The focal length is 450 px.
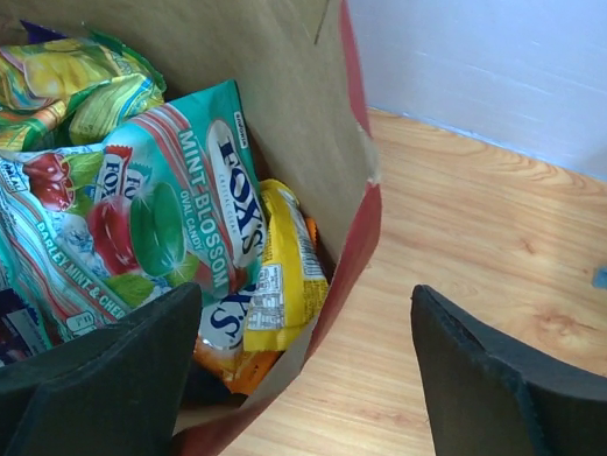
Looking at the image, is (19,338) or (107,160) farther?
(19,338)

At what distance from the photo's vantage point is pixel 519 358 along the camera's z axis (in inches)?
3.31

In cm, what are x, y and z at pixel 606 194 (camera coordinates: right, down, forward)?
(28.9, -3.2, 41.6)

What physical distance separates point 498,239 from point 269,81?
0.257 m

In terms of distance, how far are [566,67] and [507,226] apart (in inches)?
5.61

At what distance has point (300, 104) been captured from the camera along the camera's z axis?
0.236m

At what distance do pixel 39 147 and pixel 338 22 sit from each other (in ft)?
0.516

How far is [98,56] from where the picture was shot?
28.3 cm

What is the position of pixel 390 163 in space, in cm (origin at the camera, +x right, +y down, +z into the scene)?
(7.9, -5.8, 41.0)

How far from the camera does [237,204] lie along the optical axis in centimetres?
27.7

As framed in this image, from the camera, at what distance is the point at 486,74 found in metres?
0.344

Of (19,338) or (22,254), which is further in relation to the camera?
(19,338)

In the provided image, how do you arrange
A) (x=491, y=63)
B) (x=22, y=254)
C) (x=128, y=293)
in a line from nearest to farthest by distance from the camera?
1. (x=22, y=254)
2. (x=128, y=293)
3. (x=491, y=63)

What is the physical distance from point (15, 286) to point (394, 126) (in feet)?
1.066

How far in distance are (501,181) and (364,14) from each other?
7.77 inches

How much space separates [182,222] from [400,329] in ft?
0.670

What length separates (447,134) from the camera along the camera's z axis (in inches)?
16.63

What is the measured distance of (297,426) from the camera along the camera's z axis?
341mm

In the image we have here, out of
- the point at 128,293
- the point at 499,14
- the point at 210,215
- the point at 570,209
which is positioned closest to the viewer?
the point at 128,293

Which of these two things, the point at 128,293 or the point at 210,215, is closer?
the point at 128,293

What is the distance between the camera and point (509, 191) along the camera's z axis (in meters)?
0.410

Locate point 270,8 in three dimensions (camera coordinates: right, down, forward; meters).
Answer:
(-0.015, -0.104, 0.218)

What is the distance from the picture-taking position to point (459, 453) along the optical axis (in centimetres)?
9.8
